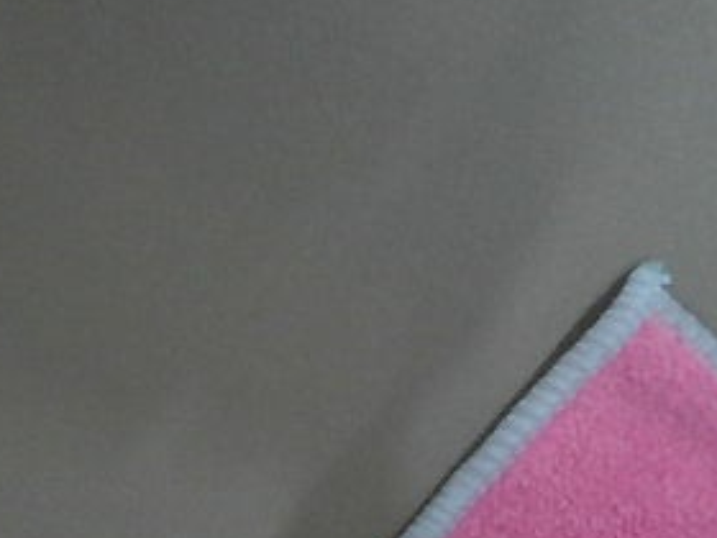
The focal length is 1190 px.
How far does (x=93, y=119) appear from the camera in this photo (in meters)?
0.206

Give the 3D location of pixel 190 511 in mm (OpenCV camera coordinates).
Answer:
(-29, 43, 210)

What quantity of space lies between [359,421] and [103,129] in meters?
0.068

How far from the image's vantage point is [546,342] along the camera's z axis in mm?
219

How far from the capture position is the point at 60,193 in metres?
0.205

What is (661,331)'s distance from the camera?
22.1 centimetres

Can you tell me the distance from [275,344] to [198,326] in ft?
0.045

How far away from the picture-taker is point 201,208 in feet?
0.685

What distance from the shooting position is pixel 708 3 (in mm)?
221

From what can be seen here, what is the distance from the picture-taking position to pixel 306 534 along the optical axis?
214 mm

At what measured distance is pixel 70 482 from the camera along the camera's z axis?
0.680ft

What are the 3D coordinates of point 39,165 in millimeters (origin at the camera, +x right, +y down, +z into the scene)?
(-54, -18, 205)

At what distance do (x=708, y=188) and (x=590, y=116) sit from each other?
0.027 metres

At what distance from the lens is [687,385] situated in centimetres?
22.1

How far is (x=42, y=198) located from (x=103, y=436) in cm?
4.2

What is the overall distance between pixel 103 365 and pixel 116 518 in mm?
27

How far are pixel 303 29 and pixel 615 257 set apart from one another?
71 mm

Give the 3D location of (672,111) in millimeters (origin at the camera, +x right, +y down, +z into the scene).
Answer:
(59, -30, 221)
